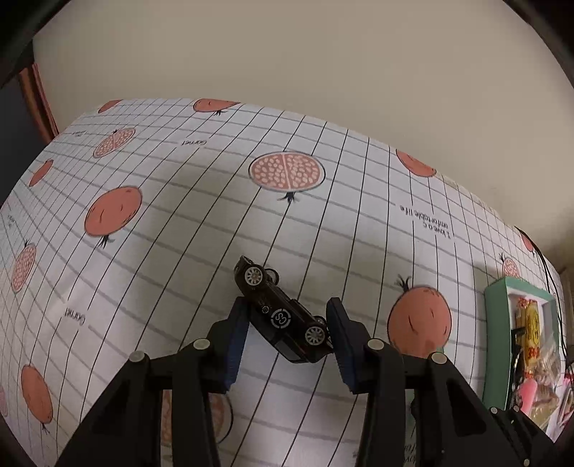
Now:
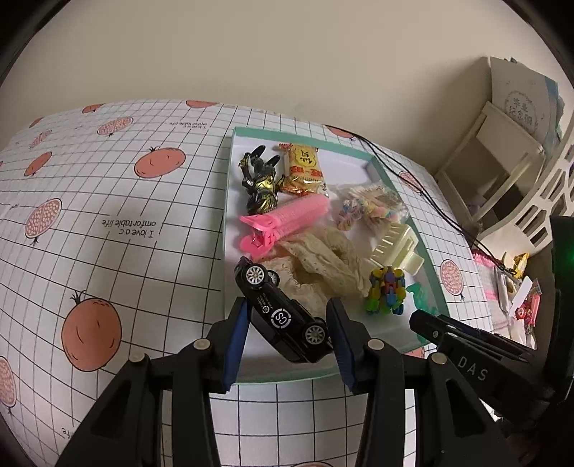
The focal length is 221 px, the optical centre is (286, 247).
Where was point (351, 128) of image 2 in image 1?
[526, 226]
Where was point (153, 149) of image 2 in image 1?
[405, 285]
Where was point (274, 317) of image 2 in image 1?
moved
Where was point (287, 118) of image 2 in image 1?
[498, 218]
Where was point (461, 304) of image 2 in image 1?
out of view
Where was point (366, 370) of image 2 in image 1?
on the gripper
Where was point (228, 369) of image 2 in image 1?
on the gripper
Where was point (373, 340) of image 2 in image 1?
on the gripper
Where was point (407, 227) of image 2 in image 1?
out of view
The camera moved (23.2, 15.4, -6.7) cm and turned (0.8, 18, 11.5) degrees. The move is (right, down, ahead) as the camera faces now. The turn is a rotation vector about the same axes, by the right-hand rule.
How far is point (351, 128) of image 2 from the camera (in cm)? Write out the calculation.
Same point in image 1: (526, 226)
Lens distortion: too large to triangulate
Estimated depth: about 45.7 cm
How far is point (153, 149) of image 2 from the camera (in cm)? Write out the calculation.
Same point in image 1: (405, 285)
Lens distortion: too large to triangulate
Estimated depth: about 24.4 cm
